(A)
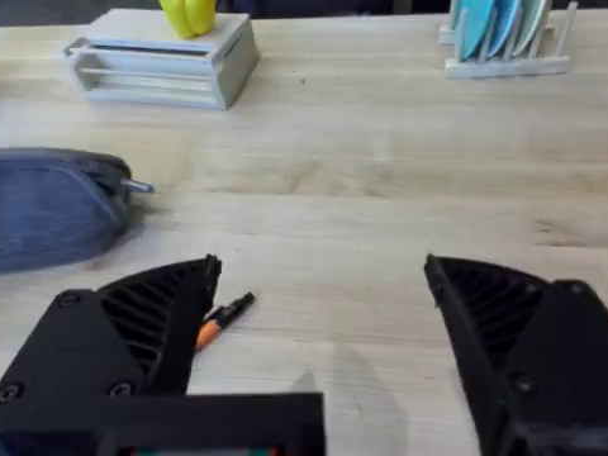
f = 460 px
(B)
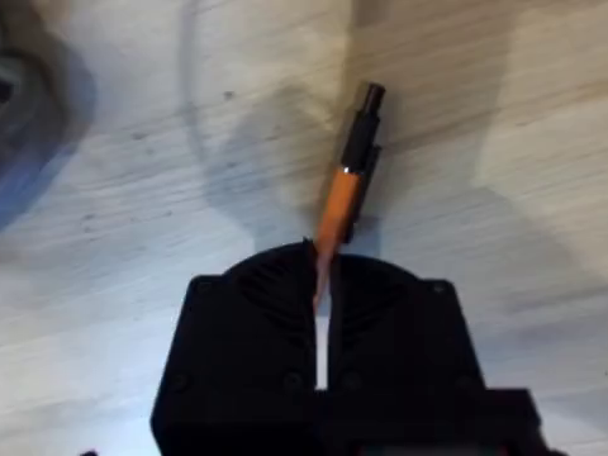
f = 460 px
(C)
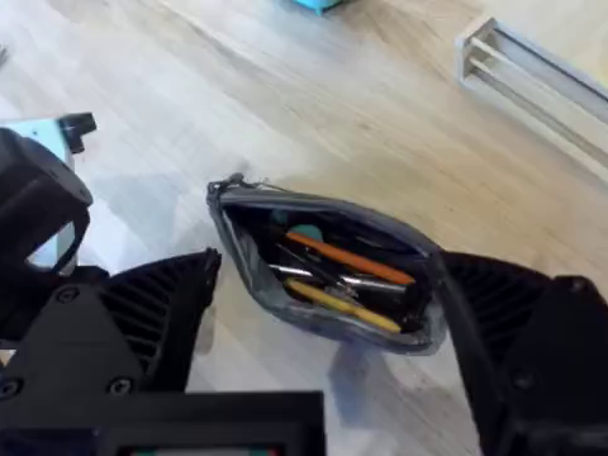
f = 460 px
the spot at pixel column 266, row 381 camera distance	42.0 centimeters
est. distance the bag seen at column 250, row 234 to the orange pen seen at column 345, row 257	8.1 centimeters
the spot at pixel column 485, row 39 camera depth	40.4 centimeters
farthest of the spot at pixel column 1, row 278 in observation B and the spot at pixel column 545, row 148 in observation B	The spot at pixel column 1, row 278 in observation B
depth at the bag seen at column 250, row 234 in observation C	38.7 centimeters
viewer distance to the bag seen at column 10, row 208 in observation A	37.6 centimeters
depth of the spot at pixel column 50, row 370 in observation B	27.1 centimeters
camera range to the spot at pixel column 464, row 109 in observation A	46.6 centimeters
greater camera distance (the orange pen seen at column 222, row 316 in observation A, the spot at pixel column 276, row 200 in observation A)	The spot at pixel column 276, row 200 in observation A
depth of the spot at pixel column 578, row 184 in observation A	39.2 centimeters
